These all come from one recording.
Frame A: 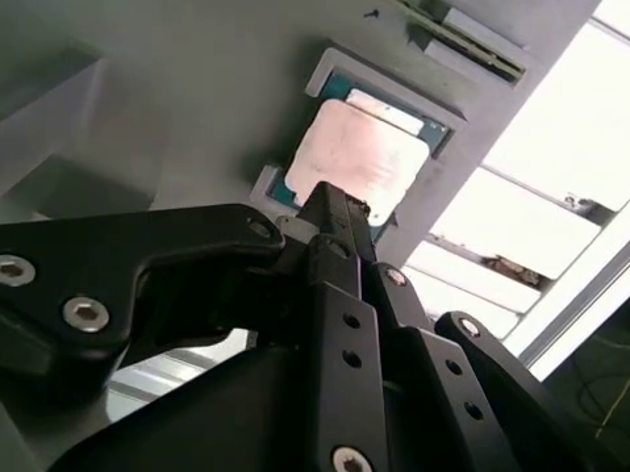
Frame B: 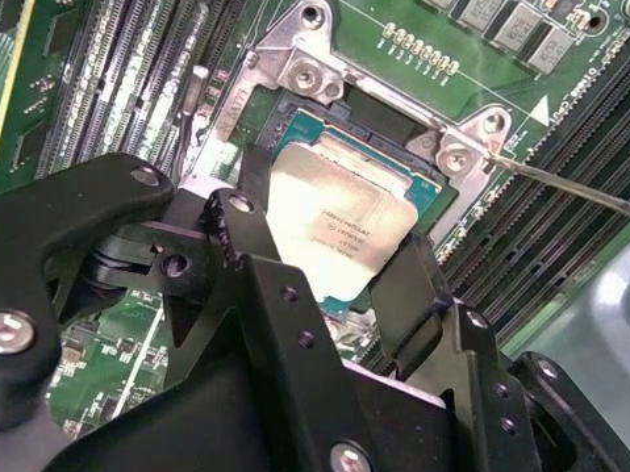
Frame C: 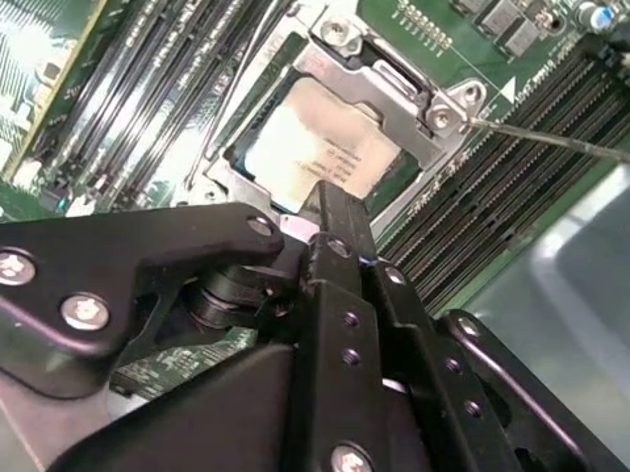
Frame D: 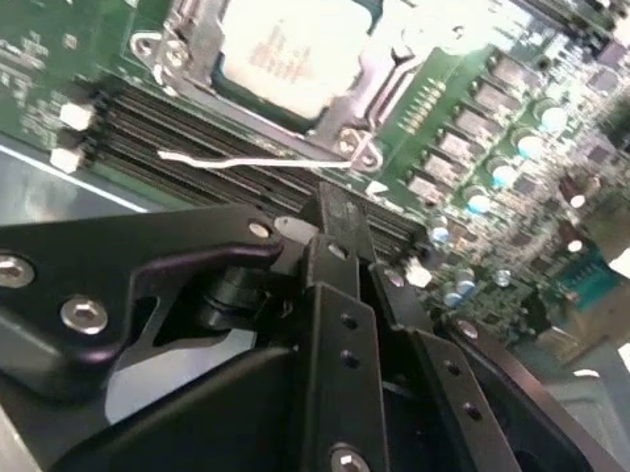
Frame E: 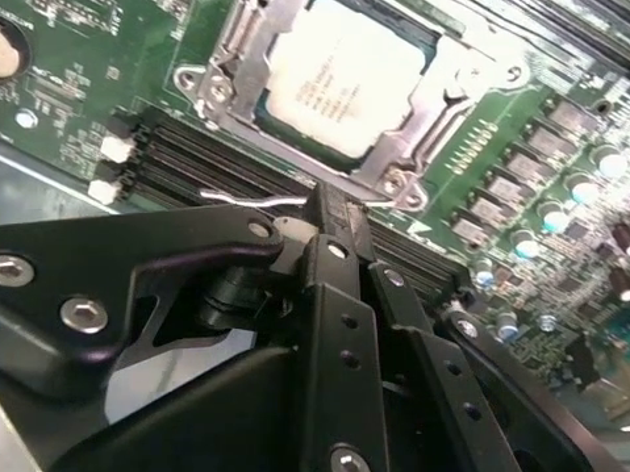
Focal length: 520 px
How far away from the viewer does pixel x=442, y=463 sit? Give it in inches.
Roughly 3.1 inches
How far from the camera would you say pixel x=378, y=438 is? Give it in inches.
Roughly 2.8 inches
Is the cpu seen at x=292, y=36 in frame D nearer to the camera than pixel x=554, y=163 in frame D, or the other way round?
The cpu seen at x=292, y=36 in frame D
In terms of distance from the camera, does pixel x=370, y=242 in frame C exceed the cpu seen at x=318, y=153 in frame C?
No
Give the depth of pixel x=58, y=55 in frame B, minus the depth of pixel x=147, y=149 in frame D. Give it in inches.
-3.6 inches
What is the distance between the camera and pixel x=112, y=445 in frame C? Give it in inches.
Roughly 2.4 inches
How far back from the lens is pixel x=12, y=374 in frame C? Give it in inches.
Roughly 2.7 inches
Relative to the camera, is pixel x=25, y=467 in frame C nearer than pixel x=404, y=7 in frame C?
Yes
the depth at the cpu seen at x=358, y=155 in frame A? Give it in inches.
Roughly 7.4 inches
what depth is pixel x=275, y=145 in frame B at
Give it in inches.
Roughly 5.5 inches
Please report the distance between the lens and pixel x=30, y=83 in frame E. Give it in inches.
Roughly 7.6 inches
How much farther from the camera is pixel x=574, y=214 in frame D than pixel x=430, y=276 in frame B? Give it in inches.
3.4 inches
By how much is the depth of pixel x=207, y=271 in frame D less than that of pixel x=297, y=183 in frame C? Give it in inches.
3.1 inches
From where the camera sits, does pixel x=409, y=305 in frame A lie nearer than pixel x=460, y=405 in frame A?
No
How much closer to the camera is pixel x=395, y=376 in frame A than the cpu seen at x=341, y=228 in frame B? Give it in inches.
1.7 inches
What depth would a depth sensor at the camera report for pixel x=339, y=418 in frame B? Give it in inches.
Roughly 2.7 inches
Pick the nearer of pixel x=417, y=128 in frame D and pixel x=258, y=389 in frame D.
Pixel x=258, y=389 in frame D
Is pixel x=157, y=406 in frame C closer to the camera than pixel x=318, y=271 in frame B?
Yes
